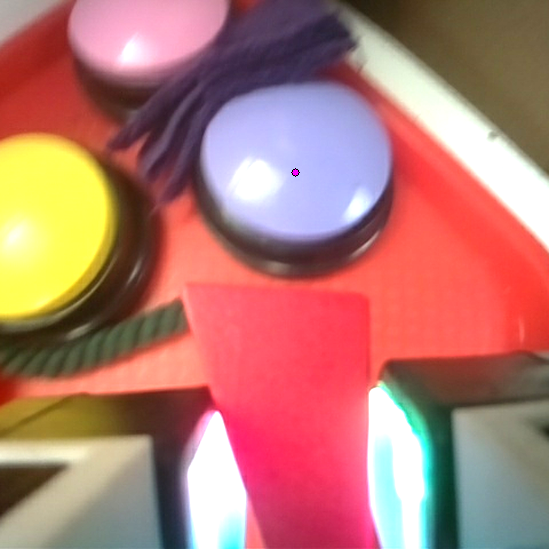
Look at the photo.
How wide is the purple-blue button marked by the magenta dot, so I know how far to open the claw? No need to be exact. about 7 cm
